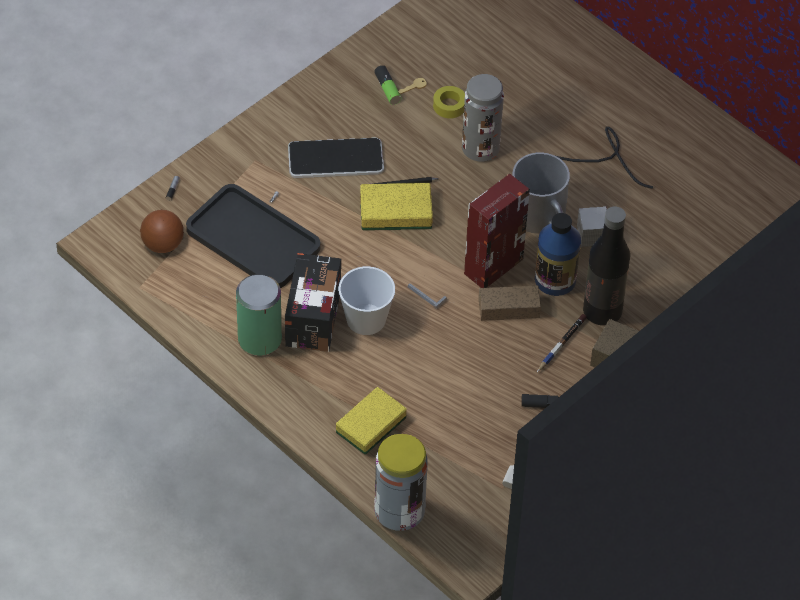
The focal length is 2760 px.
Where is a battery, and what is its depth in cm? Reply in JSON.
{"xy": [387, 85], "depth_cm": 444.3}
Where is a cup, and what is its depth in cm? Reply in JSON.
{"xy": [366, 299], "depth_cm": 419.0}
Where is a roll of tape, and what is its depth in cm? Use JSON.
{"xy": [449, 94], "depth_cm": 444.8}
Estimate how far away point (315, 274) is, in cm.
413.3
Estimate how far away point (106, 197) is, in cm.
543.0
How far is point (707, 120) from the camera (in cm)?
444.0
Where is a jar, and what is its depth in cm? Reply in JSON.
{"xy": [400, 482], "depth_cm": 385.0}
